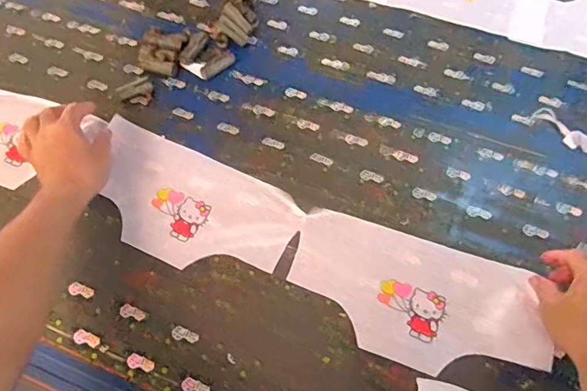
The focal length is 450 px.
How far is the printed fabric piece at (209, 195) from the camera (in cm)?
63.5
